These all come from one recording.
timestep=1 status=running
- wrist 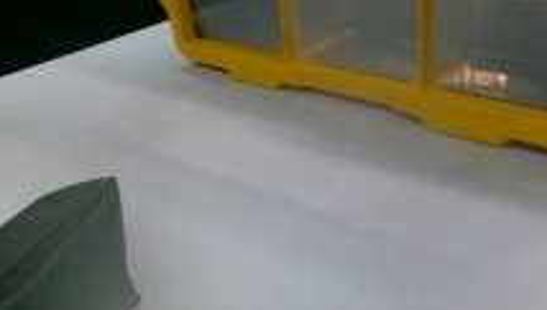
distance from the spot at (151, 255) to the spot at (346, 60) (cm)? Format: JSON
{"result_cm": 20.4}

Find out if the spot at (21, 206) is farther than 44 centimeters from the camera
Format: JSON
{"result": false}

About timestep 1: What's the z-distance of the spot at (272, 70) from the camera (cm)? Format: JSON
{"result_cm": 44.4}

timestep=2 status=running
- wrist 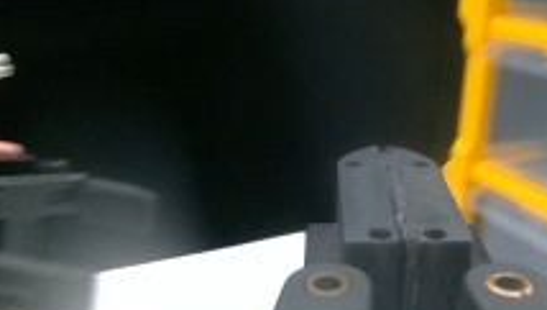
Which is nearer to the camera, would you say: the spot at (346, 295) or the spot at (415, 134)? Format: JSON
{"result": "spot at (346, 295)"}

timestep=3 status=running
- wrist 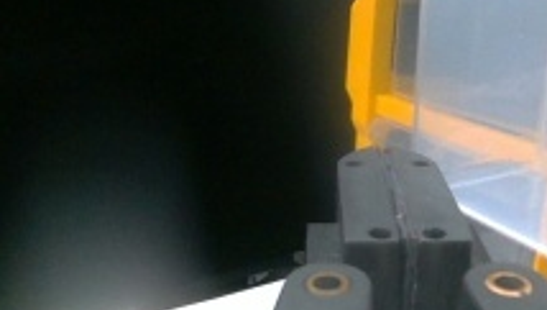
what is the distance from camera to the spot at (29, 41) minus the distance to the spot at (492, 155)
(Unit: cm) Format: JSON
{"result_cm": 85.0}

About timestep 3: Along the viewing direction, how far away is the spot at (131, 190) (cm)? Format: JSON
{"result_cm": 127.8}

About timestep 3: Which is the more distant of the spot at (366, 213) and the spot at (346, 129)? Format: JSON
{"result": "spot at (346, 129)"}

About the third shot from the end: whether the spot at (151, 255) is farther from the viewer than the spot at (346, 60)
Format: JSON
{"result": false}

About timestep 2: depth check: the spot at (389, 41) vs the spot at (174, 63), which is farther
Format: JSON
{"result": "spot at (389, 41)"}

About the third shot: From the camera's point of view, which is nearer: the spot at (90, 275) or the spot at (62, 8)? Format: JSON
{"result": "spot at (62, 8)"}

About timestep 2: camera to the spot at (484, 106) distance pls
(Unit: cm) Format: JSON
{"result_cm": 35.0}

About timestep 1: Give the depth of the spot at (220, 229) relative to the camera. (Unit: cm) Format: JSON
{"result_cm": 29.3}

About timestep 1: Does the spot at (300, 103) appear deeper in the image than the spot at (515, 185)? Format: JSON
{"result": true}

